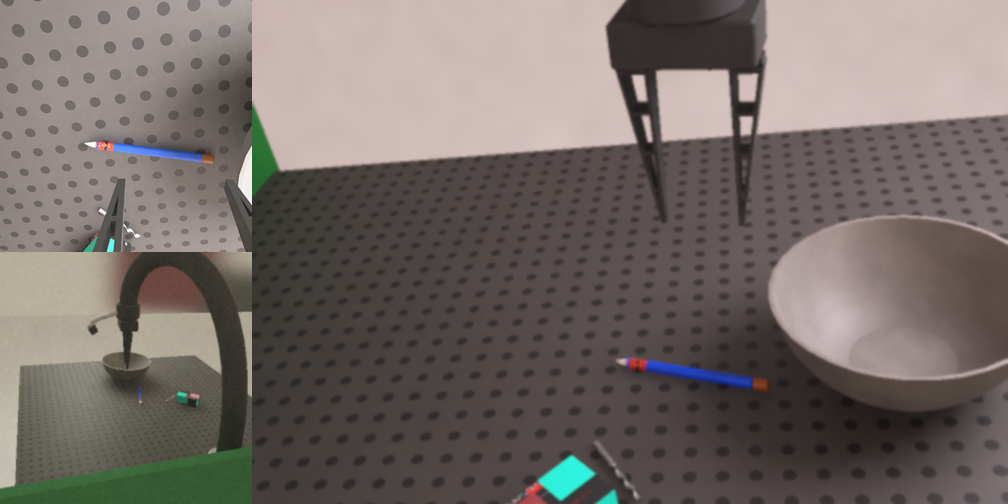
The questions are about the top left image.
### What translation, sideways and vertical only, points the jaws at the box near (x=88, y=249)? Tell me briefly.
Shift it 7.9cm to the left and 18.1cm down.

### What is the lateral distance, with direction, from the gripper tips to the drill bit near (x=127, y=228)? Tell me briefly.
Close to 3.4cm to the left.

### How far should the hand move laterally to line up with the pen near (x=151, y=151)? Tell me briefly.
0.8cm to the left, roughly.

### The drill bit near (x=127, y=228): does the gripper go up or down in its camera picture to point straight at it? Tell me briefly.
Down.

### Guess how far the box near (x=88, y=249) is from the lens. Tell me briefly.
About 33.0cm.

